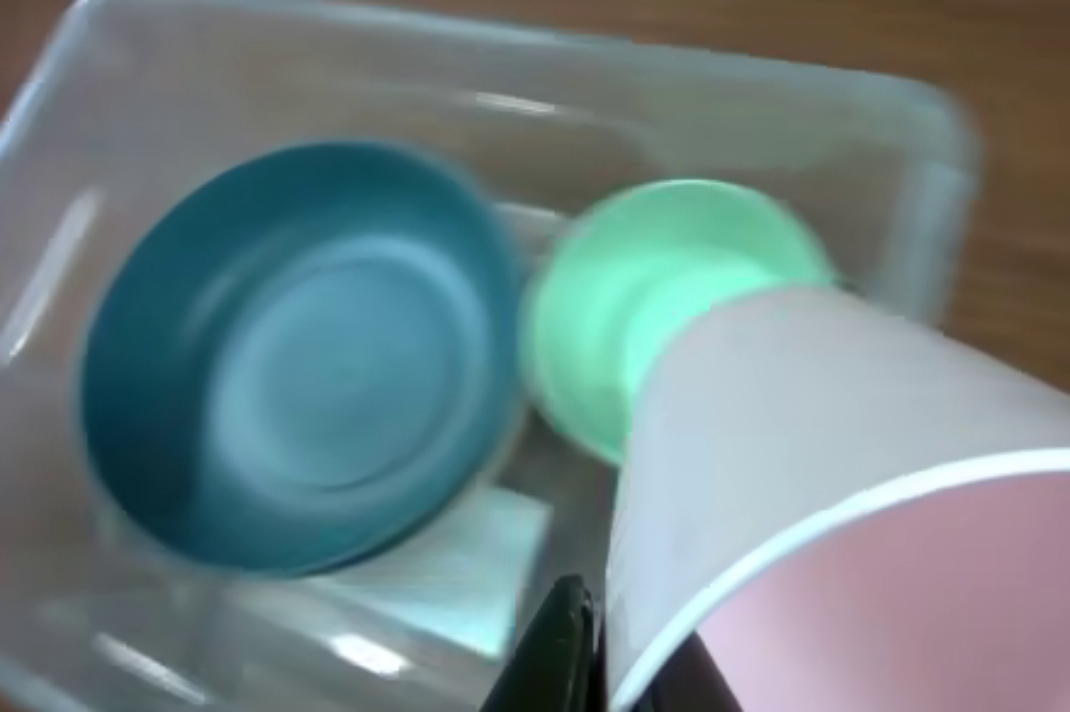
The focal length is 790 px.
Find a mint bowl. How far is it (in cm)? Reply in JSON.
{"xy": [645, 326], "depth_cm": 35.9}
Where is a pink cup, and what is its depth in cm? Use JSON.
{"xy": [949, 523], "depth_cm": 15.0}
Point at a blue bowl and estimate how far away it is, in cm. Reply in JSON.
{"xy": [305, 351], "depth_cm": 39.6}
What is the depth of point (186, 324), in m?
0.39
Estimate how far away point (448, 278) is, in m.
0.39
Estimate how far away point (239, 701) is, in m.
0.37
